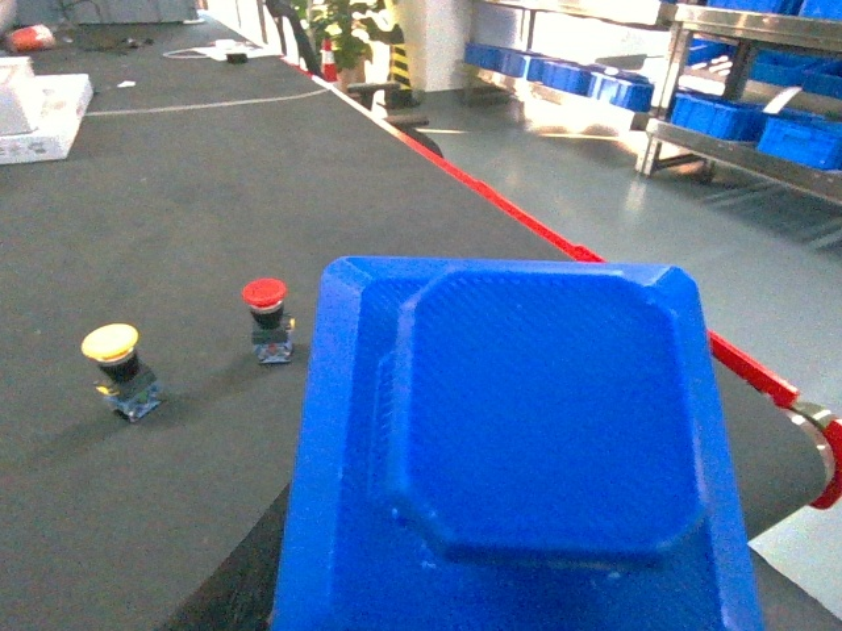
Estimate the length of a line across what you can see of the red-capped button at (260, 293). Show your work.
Physical size ≈ 3.9 cm
Endpoints: (242, 293), (286, 293)
Apparent size = 286 − 242 = 44 px
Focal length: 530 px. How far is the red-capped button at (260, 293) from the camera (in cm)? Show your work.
Depth = focal length × physical size / apparent size = 530 × 3.9 / 44 = 47.0 cm
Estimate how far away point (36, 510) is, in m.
0.382
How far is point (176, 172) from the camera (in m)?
0.944
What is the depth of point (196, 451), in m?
0.429
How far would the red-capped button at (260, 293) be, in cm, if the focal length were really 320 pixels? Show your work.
Depth = focal length × physical size / apparent size = 320 × 3.9 / 44 = 28.4 cm
